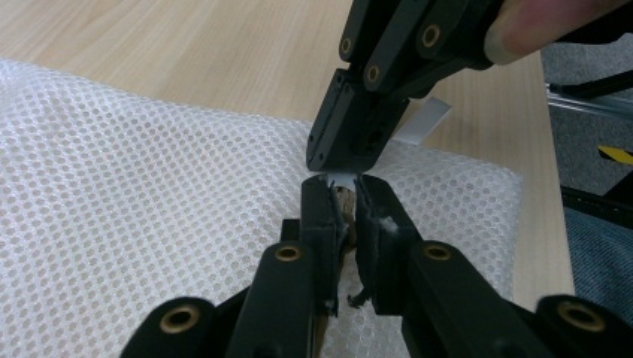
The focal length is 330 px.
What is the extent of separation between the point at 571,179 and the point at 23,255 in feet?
4.255

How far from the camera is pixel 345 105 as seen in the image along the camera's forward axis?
106mm

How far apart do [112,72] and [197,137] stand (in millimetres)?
70

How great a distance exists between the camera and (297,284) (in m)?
0.061

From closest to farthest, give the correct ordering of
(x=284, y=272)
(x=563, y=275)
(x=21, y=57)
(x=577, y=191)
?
1. (x=284, y=272)
2. (x=563, y=275)
3. (x=21, y=57)
4. (x=577, y=191)

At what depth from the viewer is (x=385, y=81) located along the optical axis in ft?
0.304

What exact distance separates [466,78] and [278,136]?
0.109 metres

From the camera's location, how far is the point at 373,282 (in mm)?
77

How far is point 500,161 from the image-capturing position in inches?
5.83

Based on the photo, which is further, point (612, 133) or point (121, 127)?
point (612, 133)

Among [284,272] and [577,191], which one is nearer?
[284,272]

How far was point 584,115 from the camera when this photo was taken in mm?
1178

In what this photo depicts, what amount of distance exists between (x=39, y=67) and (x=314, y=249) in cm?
16.9

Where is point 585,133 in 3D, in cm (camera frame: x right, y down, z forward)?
(95.0, -16.2, 113.3)

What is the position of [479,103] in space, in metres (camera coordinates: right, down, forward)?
(0.084, -0.039, 0.165)

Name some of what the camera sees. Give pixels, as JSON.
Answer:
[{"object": "small brown slider", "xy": [344, 203]}]

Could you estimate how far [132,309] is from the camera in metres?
0.107

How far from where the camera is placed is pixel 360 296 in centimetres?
9.2
